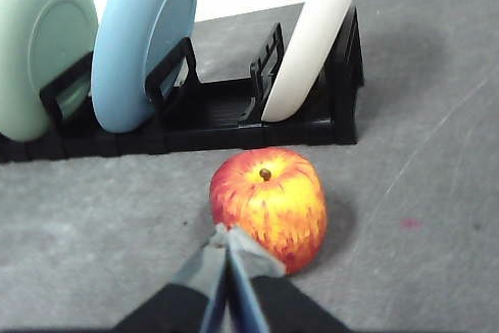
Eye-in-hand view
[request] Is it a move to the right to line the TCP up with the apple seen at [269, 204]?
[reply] Yes
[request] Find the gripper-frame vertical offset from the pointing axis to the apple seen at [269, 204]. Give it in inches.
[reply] 1.7 inches down.
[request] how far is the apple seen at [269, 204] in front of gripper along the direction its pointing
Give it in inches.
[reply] 4.1 inches forward.
